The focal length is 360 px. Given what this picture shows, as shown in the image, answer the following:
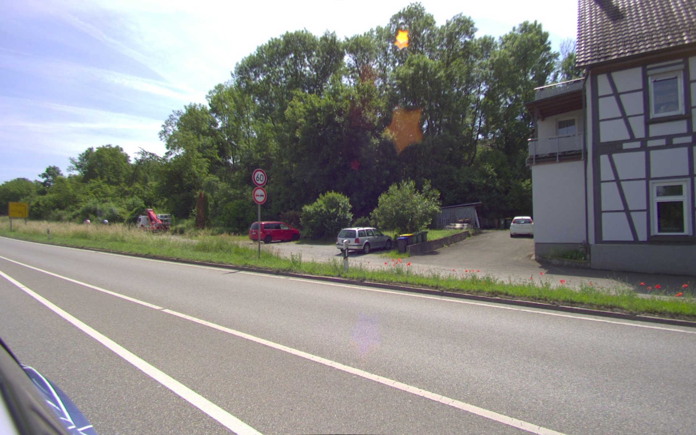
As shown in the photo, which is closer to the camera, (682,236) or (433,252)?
(682,236)

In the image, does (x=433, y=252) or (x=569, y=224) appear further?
(x=433, y=252)

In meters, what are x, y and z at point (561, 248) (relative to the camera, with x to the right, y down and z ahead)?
(9.61, 1.37, 15.89)

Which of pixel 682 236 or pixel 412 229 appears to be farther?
pixel 412 229

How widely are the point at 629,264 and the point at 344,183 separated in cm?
2594

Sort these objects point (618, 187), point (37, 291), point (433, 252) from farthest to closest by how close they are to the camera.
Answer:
point (433, 252)
point (618, 187)
point (37, 291)

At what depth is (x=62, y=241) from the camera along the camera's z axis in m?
27.7

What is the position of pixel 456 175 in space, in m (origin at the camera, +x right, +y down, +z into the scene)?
(12.23, -4.27, 38.70)

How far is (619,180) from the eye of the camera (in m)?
14.1

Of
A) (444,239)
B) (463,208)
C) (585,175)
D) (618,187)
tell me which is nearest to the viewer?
(618,187)

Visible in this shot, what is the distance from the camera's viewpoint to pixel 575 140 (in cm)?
1638

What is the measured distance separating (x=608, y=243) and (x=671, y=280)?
8.89 ft

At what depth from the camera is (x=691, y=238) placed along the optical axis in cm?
1280

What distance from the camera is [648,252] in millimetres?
13442

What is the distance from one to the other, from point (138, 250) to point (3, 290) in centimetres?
950

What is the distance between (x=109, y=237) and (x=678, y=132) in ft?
101

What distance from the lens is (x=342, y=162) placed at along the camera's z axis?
3831cm

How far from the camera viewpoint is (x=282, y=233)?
2854cm

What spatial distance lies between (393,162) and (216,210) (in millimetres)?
31319

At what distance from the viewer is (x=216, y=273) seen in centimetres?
1086

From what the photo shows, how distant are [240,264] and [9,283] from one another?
579 centimetres

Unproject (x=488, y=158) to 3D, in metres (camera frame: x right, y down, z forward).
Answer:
(16.80, -6.49, 41.73)

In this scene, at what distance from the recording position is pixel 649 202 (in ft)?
44.6
